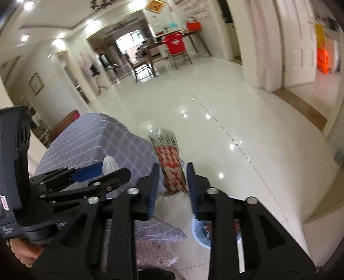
hey which is further back, the spot at pixel [128, 59] or the spot at pixel [254, 72]
Answer in a sentence.
The spot at pixel [128, 59] lies farther out.
Can you tell how far the spot at pixel [213, 39] is from the camera? Tell me briefly.
208 centimetres from the camera.
What's the depth of the spot at pixel [76, 58] in this frame? Answer in a sentence.
The depth is 283 centimetres.
Distance of the spot at pixel [284, 125] from camera < 50 centimetres? Reply YES or NO.
NO
Tell me the distance between the camera and the spot at pixel [156, 44]. Tell me briefly.
Around 232 centimetres.
What depth does the camera see the spot at pixel [185, 121] at? Answer in a sentence.
I'd estimate 131 centimetres.
